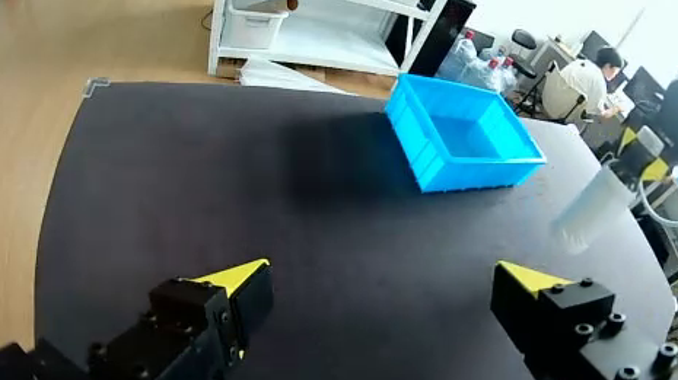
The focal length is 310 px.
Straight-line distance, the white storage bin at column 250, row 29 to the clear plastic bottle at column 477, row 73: 52.3 inches.
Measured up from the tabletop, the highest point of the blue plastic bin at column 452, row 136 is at 2.9 inches.
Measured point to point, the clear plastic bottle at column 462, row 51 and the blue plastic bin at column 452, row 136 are 63.5 inches apart.
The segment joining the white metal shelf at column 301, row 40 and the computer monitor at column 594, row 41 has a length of 98.1 inches.
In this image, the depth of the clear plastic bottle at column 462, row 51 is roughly 75.7 inches.
